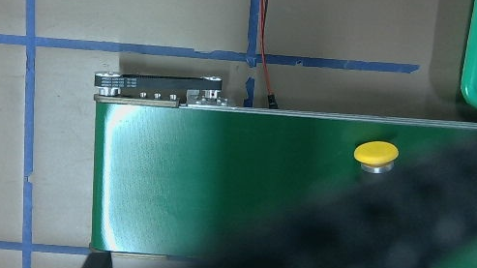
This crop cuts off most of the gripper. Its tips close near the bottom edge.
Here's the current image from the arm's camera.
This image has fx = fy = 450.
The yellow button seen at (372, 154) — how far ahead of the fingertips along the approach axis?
260 millimetres.
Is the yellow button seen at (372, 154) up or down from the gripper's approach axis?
Down.
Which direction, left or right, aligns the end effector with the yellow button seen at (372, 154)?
Right.
